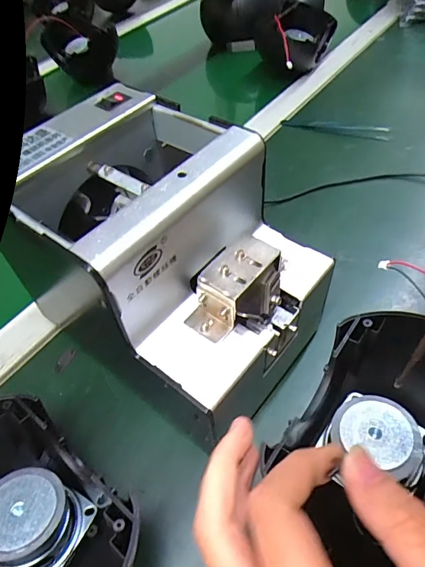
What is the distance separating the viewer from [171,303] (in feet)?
0.775

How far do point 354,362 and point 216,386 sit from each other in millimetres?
102

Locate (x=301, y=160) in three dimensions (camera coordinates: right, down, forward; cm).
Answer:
(9.8, -13.6, 45.2)

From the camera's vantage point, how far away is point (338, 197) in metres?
0.409

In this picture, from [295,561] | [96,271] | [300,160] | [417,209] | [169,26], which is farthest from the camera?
[169,26]

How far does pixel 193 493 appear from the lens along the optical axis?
242mm

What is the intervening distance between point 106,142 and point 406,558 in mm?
252

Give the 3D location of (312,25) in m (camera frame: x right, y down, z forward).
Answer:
(0.147, -0.380, 0.598)

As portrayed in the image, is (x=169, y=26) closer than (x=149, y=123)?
No

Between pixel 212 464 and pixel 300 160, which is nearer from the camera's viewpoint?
pixel 212 464

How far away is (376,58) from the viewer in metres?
0.610

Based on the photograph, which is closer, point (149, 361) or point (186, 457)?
point (149, 361)

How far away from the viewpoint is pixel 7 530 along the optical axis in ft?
0.633

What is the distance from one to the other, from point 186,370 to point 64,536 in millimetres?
104

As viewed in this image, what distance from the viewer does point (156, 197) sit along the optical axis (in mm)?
196

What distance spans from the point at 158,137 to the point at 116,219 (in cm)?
11.3

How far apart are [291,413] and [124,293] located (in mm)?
155

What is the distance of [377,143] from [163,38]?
0.675 meters

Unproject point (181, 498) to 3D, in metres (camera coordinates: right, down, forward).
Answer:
(-0.019, 0.127, 0.241)

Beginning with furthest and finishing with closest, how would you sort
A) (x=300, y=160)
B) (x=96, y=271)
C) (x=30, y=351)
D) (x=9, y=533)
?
(x=300, y=160) > (x=30, y=351) > (x=9, y=533) > (x=96, y=271)

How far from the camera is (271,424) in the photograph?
27.5 centimetres

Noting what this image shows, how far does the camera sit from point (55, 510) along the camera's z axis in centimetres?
20.2

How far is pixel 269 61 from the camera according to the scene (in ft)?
1.963
